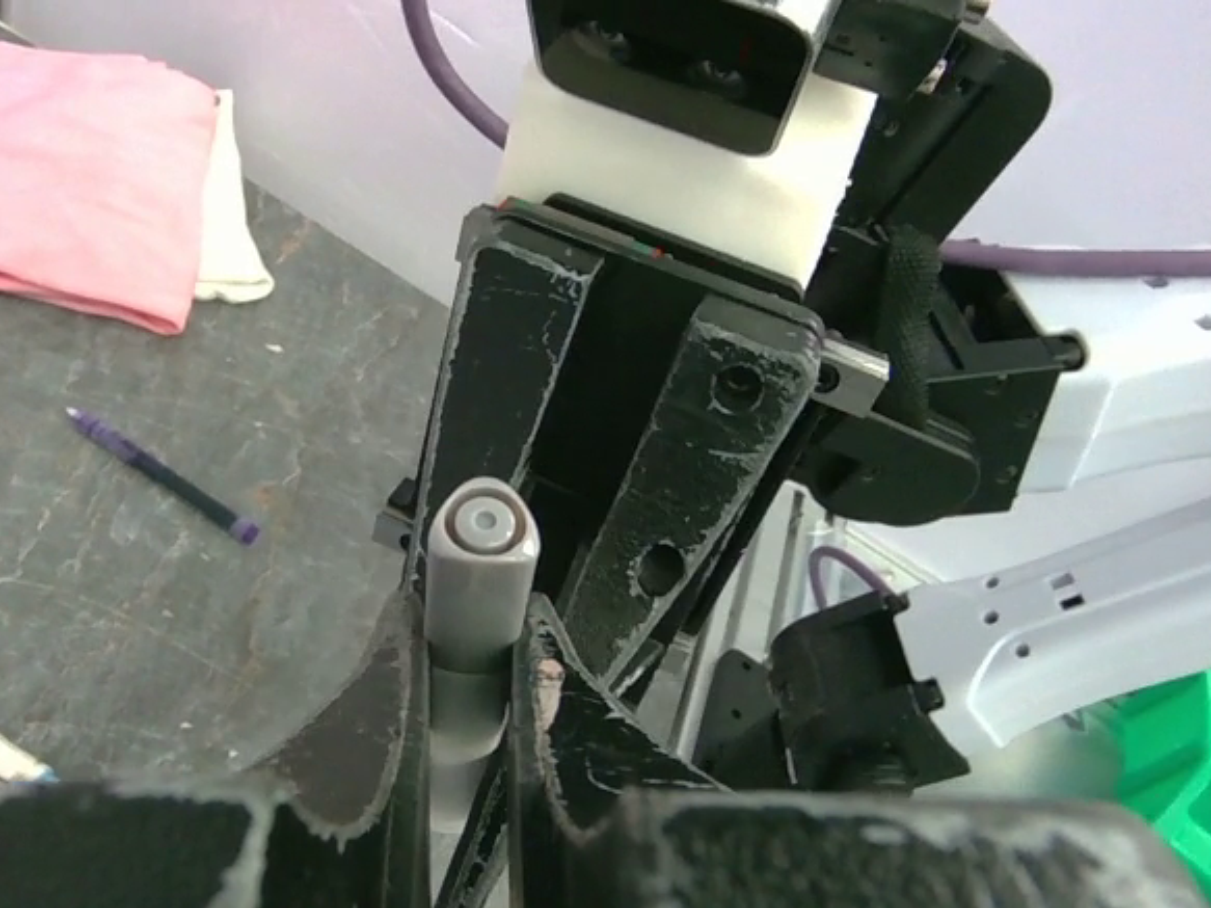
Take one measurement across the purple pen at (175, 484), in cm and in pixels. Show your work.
True span ≈ 12.2 cm
Edges: (65, 410), (256, 539)
Apparent span = √((256 - 65)² + (539 - 410)²) = 230 px
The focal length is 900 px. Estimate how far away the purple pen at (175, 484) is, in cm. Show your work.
Depth = focal length × true span / apparent span = 900 × 12.2 / 230 = 47.7 cm
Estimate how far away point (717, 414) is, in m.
0.145
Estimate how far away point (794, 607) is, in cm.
61.5
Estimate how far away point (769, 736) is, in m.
0.458
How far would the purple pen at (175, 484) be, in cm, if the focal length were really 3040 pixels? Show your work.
Depth = focal length × true span / apparent span = 3040 × 12.2 / 230 = 161.3 cm
